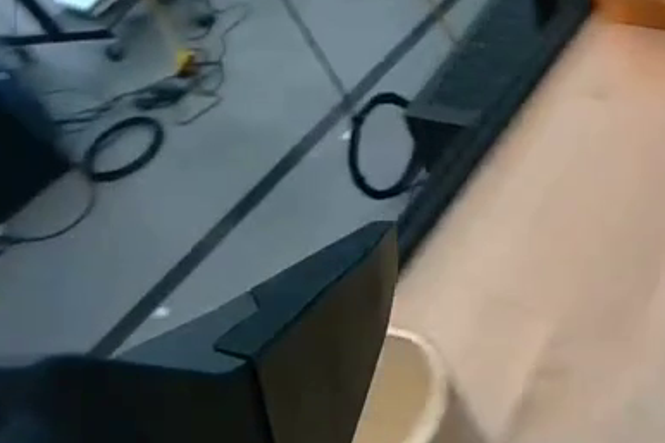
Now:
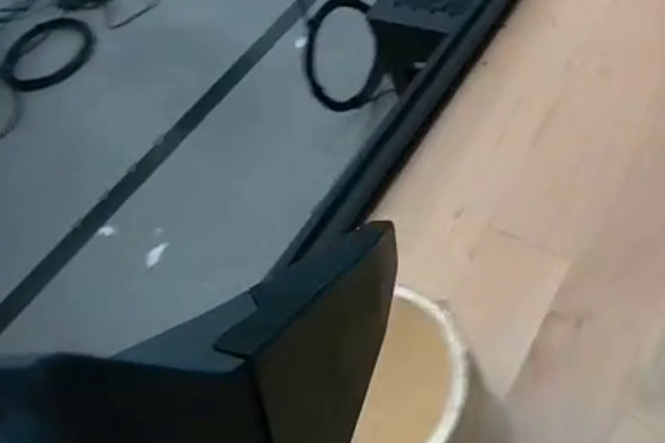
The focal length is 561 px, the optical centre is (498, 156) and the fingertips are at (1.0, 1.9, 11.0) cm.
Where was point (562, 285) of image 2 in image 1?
[547, 343]
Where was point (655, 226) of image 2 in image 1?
[630, 293]
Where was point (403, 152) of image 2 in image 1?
[423, 231]
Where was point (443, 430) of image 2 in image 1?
[422, 436]
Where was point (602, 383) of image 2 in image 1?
[579, 429]
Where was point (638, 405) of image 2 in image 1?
out of view
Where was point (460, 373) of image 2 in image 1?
[438, 390]
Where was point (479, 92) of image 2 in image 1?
[488, 179]
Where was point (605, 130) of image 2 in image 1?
[592, 211]
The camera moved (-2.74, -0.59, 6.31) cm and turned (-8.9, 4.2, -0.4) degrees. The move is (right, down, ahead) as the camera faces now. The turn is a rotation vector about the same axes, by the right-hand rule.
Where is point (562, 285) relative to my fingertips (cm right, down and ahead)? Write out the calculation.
Match in image 1: (547, 343)
Lens distortion: small
With the camera's turn undone = (547, 343) rotated by (8.9, -4.2, 0.4) degrees = (504, 250)
Parallax in x = 504 − 562 = -58 px
Pixels from centre = 504 − 498 = 6 px
Depth = (focal length × move right − pixels from centre × move ahead) ÷ parallax = (561 × (-2.74) − 6 × 6.31) ÷ (-58) = (-1537.14 − 37.86) ÷ (-58) = -1575 ÷ (-58) = 27.2 cm
Right of the camera = (x − centre x) × depth ÷ focal length = (562 − 498) × 27.2 ÷ 561 = 3.1 cm
Down from the camera = (y − centre y) × depth ÷ focal length = (285 − 156) × 27.2 ÷ 561 = 6.3 cm
From the fingertips = (right, down, depth) − fingertips = (3.1, 6.3, 27.2) − (1.0, 1.9, 11.0) = (2.1, 4.4, 16.2) cm
Between the fingers? no
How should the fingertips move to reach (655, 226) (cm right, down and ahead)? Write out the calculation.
Match in image 1: (630, 293)
Lens distortion: small
With the camera's turn undone = (630, 293) rotated by (8.9, -4.2, 0.4) degrees = (584, 203)
Parallax in x = 584 − 655 = -71 px
Pixels from centre = 584 − 498 = 86 px
Depth = (focal length × move right − pixels from centre × move ahead) ÷ parallax = (561 × (-2.74) − 86 × 6.31) ÷ (-71) = (-1537.14 − 542.66) ÷ (-71) = -2079.8 ÷ (-71) = 29.3 cm
Right of the camera = (x − centre x) × depth ÷ focal length = (655 − 498) × 29.3 ÷ 561 = 8.2 cm
Down from the camera = (y − centre y) × depth ÷ focal length = (226 − 156) × 29.3 ÷ 561 = 3.7 cm
From the fingertips = (right, down, depth) − fingertips = (8.2, 3.7, 29.3) − (1.0, 1.9, 11.0) = (7.2, 1.8, 18.3) cm
Between the fingers? no
